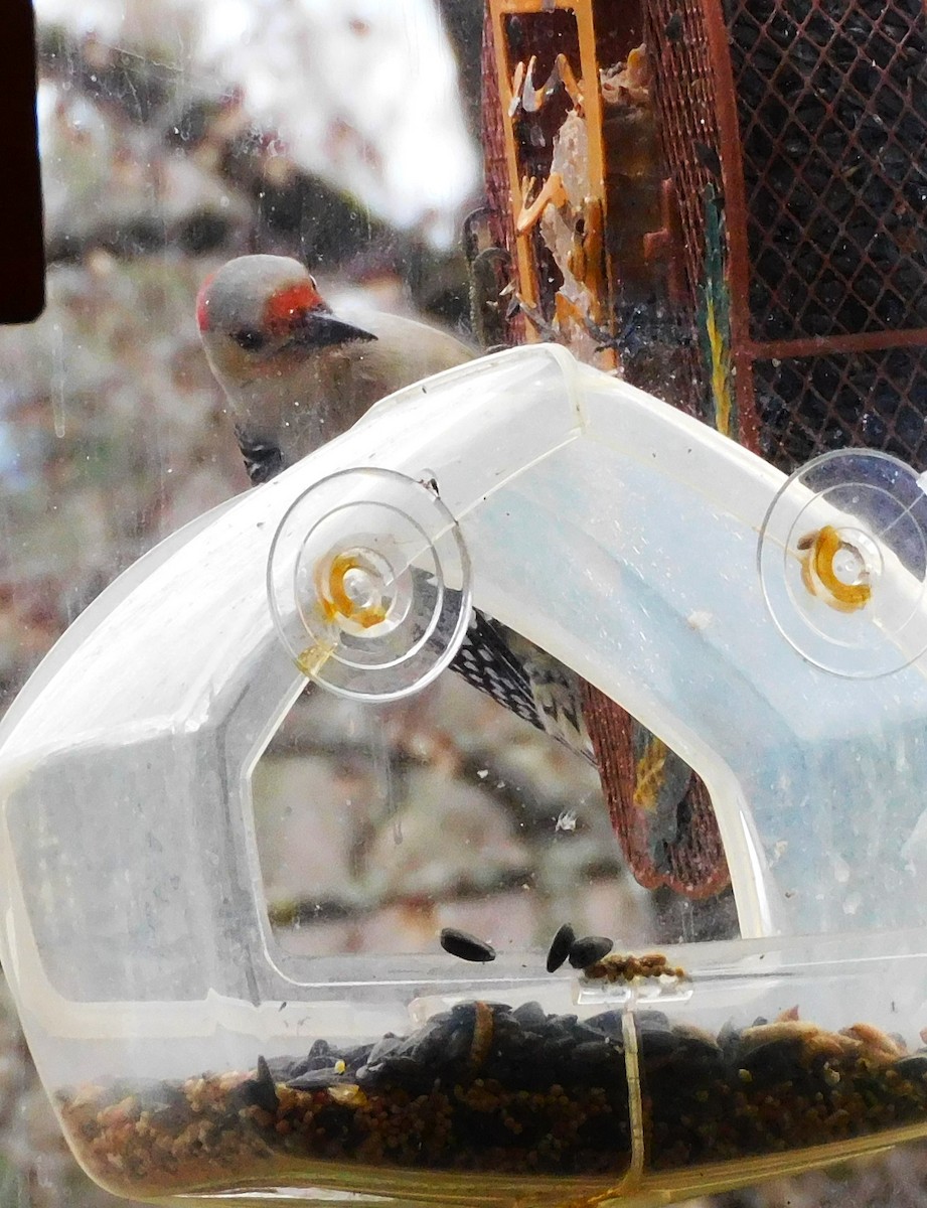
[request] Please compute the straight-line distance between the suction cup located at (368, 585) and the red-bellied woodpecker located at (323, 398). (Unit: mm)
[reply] 113 millimetres
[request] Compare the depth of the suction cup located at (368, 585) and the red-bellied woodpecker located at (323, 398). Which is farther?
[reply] the red-bellied woodpecker
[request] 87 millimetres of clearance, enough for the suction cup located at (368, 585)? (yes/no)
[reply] yes
